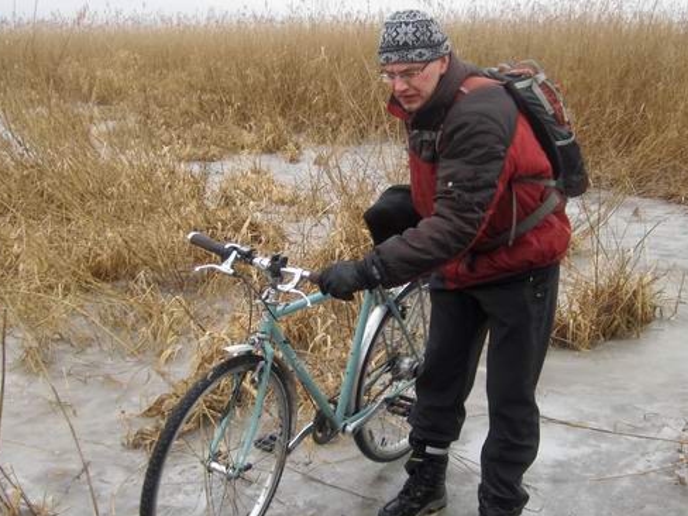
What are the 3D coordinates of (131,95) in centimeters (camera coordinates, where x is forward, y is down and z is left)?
(858, -185, 242)

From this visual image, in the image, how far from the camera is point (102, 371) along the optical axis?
381 centimetres

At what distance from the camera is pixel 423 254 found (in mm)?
2087

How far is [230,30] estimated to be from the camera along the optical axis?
12740 mm

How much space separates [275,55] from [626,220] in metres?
4.96

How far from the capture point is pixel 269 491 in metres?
2.62

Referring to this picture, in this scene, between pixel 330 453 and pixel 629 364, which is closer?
pixel 330 453

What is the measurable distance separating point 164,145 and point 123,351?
3010 mm

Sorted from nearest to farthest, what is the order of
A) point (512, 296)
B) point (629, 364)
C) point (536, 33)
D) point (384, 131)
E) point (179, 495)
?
point (512, 296) → point (179, 495) → point (629, 364) → point (384, 131) → point (536, 33)

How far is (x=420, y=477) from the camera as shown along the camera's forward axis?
2.70 m

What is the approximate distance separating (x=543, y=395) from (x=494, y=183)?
1.77 meters

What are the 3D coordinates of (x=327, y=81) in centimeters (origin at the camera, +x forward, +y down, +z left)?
(849, -198, 18)

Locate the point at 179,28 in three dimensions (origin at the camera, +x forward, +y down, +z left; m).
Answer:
(14.53, -4.39, 3.16)

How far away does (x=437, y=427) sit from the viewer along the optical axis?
2684mm

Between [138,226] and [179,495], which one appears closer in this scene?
[179,495]

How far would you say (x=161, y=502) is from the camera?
2709 millimetres

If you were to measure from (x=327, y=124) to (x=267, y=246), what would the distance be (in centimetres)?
322

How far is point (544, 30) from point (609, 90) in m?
2.10

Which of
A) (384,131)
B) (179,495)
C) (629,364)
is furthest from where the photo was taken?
(384,131)

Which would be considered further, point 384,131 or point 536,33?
point 536,33

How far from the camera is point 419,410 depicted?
2720 mm

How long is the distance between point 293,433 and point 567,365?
5.86ft

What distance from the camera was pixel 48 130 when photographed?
5489 millimetres
